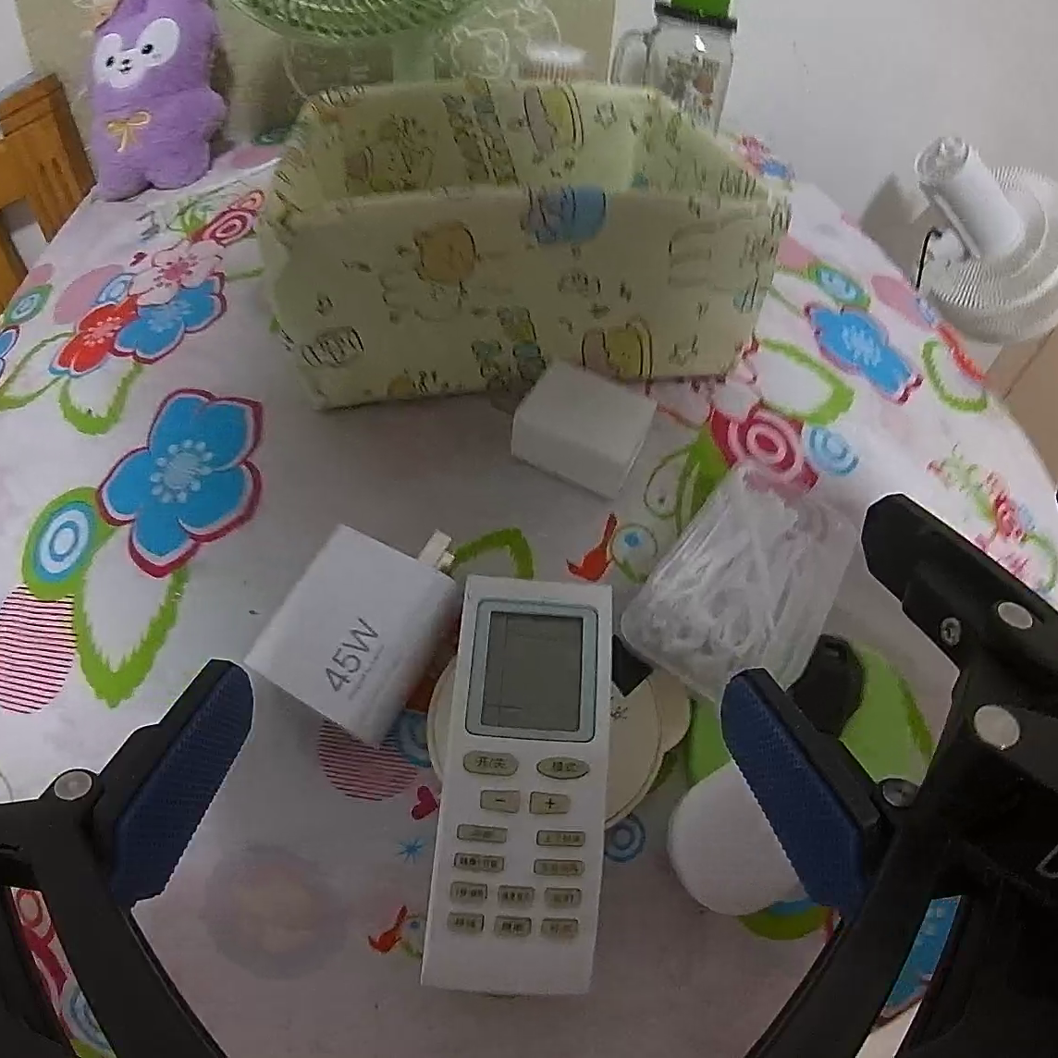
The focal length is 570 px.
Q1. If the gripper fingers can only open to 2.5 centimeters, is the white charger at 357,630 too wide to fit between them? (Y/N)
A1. Y

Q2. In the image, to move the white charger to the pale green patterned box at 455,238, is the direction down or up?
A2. up

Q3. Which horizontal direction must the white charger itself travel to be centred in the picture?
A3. right

